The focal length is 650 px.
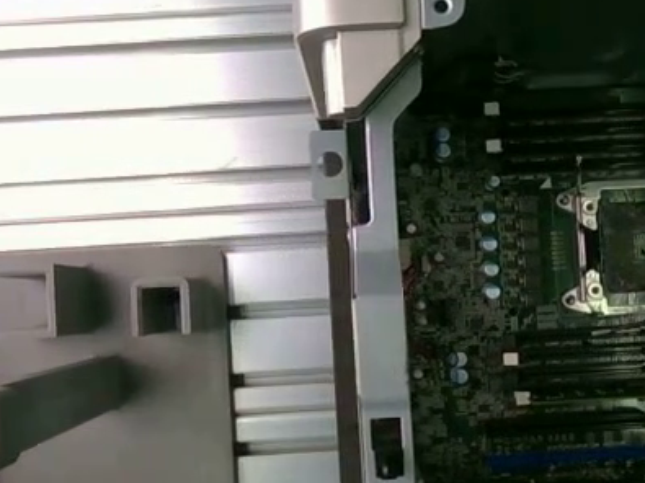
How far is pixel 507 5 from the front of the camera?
231mm

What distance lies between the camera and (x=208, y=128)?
0.392 metres

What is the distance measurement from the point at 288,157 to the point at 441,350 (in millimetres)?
143

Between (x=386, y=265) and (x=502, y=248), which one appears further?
(x=502, y=248)

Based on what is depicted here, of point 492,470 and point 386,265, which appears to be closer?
point 386,265

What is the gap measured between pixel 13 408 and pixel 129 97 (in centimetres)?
20.6

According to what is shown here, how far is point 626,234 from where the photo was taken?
0.349 metres

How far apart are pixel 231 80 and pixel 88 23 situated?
0.092 meters

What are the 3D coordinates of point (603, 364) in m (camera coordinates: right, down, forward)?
(0.156, 0.068, 0.346)

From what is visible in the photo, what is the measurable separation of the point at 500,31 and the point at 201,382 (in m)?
0.247

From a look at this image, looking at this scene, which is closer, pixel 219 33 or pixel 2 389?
pixel 2 389

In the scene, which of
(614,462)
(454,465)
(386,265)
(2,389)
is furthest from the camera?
(454,465)

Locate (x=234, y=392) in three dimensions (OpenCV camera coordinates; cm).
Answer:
(-5.1, 8.8, 37.9)

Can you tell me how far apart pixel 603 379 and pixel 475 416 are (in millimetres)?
74

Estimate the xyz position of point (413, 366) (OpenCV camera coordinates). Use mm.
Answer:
(50, 68, 350)

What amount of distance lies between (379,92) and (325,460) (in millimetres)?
234

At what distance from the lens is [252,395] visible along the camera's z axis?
378 millimetres

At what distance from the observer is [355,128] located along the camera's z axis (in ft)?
0.753

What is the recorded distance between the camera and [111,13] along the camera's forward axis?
1.314 ft

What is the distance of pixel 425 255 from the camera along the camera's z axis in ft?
1.169

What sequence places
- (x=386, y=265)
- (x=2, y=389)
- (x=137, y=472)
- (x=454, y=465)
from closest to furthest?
(x=386, y=265), (x=2, y=389), (x=454, y=465), (x=137, y=472)

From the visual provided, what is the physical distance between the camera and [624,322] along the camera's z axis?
1.137 feet

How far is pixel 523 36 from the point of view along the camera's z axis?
0.272 meters
